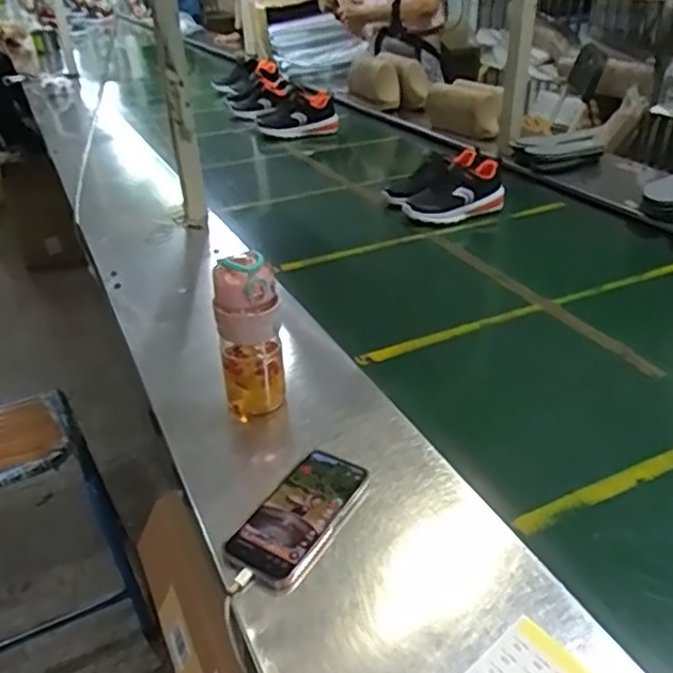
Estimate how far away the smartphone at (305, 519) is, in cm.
64.7
